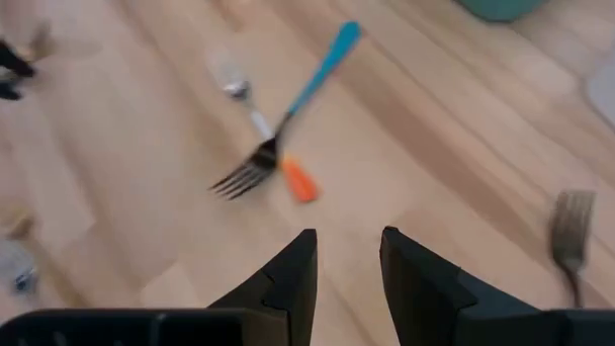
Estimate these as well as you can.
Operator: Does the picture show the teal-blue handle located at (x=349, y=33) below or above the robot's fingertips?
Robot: Above
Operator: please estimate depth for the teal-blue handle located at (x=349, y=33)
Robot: 0.307 m
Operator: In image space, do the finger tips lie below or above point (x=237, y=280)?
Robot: Above
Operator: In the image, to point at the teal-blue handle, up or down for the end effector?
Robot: Up
